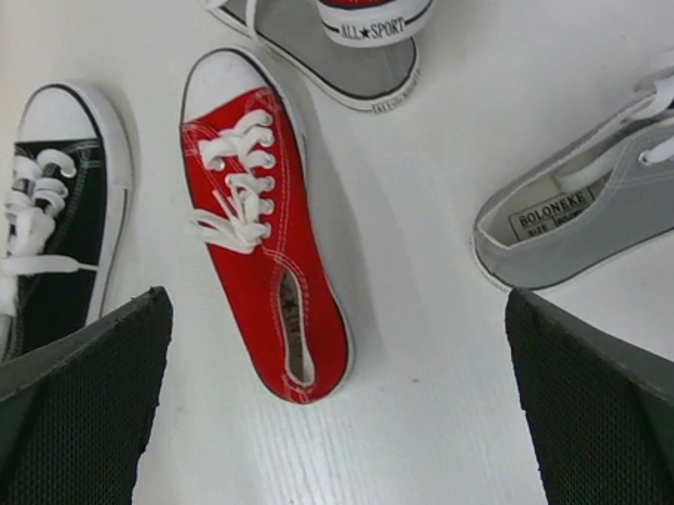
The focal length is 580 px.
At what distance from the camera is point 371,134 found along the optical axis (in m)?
0.397

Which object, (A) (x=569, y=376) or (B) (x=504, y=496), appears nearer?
(A) (x=569, y=376)

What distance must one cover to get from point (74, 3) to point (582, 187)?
442mm

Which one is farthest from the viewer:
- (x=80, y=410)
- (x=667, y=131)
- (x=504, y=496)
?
(x=504, y=496)

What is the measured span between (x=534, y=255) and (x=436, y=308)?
0.272ft

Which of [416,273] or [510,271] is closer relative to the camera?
[510,271]

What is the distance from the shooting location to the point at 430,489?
348mm

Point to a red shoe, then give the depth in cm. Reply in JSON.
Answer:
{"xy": [249, 236], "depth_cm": 34.8}

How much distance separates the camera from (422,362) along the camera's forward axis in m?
0.362

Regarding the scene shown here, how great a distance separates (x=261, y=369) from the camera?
34.5cm

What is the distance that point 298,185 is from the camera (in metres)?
0.356

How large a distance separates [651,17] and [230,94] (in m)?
0.278

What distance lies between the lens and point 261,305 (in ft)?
1.147

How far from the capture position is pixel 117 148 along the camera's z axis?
0.430 m

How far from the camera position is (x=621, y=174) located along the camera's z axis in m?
0.289

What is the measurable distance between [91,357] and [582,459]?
0.089m

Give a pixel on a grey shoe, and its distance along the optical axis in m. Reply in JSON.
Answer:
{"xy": [642, 178], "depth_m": 0.289}

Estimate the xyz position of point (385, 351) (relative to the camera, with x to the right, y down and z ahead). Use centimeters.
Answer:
(3.1, 6.2, 36.9)

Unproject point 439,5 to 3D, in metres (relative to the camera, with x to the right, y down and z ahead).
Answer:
(0.073, -0.176, 0.400)
